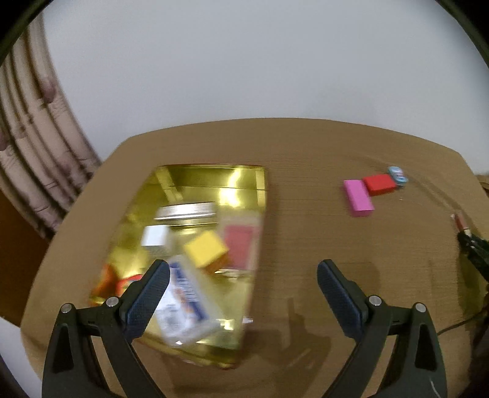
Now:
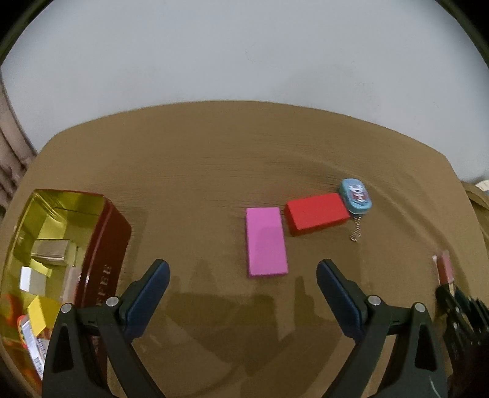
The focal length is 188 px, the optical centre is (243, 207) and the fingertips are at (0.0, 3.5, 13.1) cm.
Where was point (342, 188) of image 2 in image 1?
[389, 171]
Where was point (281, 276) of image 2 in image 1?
[368, 214]
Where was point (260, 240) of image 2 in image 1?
[355, 194]
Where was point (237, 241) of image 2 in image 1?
[340, 197]
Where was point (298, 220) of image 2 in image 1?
[372, 186]
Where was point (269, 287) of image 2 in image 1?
[364, 219]
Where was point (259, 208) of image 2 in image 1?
[349, 179]
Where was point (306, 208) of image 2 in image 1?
[374, 180]
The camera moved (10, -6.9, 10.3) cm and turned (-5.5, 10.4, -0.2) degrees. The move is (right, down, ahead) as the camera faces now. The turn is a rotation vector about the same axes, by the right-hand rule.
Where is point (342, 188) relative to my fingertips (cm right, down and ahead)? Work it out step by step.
Same point in image 1: (389, 171)
Lens distortion: too large to triangulate
Estimated depth ~ 18.4 cm
Right of the camera ~ 10.7 cm
Down from the camera ~ -2.1 cm
Offset = (right, down, depth) - fingertips = (10.7, -2.1, 18.4) - (0.0, 3.5, 13.1) = (10.7, -5.6, 5.3) cm
Between the fingers? no
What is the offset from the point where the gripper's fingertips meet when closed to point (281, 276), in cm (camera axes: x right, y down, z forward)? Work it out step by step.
Same point in image 1: (368, 214)
Lens distortion: noticeable, but triangulation still works here
Corrected for the turn = (368, 214) rotated by (5.5, -10.4, 0.2) degrees = (324, 196)
Parallax in y = 196 - 276 = -80 px
Pixels from centre = 196 - 207 = -11 px
Depth = (focal length * move down - pixels from centre * move ahead) / parallax = (188 * (-6.9) - (-11) * 10.3) / (-80) = (-1297.2 - (-113.3)) / (-80) = -1183.9 / (-80) = 14.8 cm
Right of the camera ~ 3.1 cm
Down from the camera ~ 5.8 cm
Offset = (right, down, depth) - fingertips = (3.1, 5.8, 14.8) - (0.0, 3.5, 13.1) = (3.1, 2.3, 1.7) cm
Between the fingers? no
